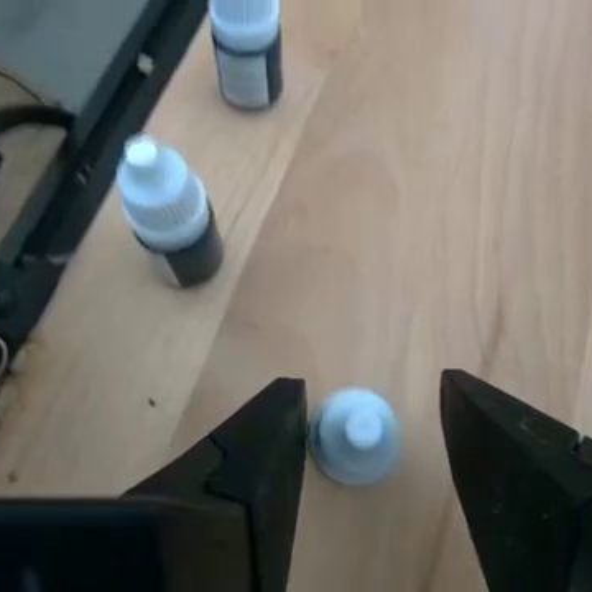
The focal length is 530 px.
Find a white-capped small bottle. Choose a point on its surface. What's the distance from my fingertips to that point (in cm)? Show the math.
Where the fingertips would meet: pixel (375, 388), depth ~ 10.9 cm
White-capped small bottle: pixel (168, 212), depth ~ 10.8 cm
Ahead = object depth - fingertip depth = 10.8 - 10.9 = -0.1 cm
Right of the fingertips ~ -4.2 cm
Down from the fingertips ~ -3.6 cm
Straight-line distance = sqrt(ahead**2 + right**2 + down**2) = sqrt((-0.1)**2 + (-4.2)**2 + (-3.6)**2) = 5.5 cm
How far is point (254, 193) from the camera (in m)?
0.150
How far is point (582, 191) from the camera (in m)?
0.158
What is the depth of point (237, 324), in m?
0.138
